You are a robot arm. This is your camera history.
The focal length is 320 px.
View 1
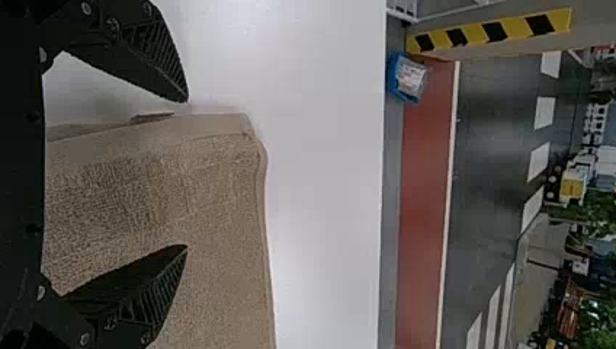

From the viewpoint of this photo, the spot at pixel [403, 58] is 1.8 meters away.
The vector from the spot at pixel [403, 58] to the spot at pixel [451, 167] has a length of 1.4 meters.
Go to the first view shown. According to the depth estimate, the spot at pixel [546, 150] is 6.8 meters from the camera.
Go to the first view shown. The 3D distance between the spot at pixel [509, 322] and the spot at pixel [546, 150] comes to 3.7 meters.
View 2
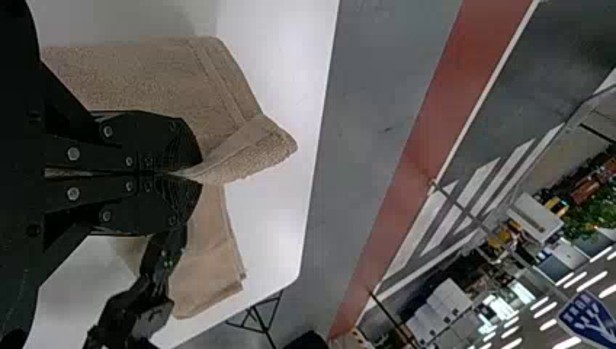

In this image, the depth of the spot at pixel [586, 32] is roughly 3.2 meters.
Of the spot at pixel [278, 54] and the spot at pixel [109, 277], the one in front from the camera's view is the spot at pixel [278, 54].
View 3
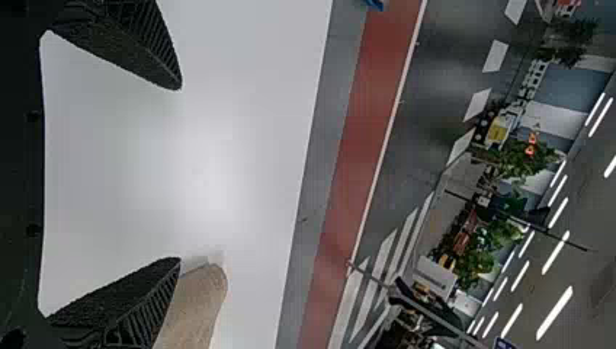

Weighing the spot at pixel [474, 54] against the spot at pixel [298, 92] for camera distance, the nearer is the spot at pixel [298, 92].
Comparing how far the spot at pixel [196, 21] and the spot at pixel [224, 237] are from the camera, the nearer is the spot at pixel [196, 21].
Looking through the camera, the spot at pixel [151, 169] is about 0.3 meters away.
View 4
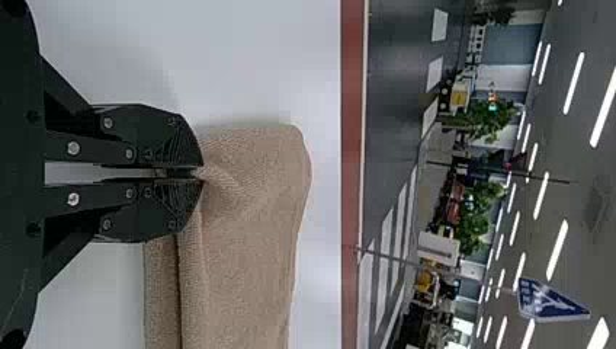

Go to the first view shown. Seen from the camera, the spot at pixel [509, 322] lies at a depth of 5.8 meters.
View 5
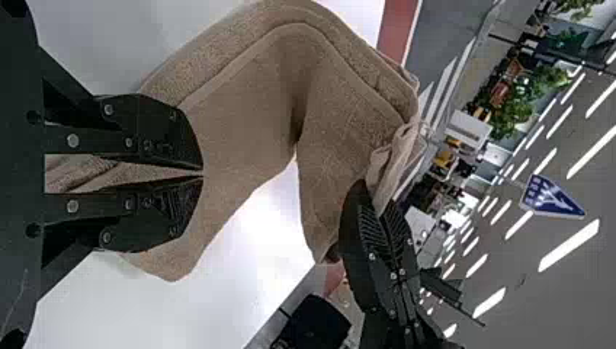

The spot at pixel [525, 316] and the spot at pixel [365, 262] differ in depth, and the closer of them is the spot at pixel [365, 262].
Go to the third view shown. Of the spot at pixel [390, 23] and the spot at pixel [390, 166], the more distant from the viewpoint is the spot at pixel [390, 166].
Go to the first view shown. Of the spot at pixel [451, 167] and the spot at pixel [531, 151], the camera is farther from the spot at pixel [531, 151].
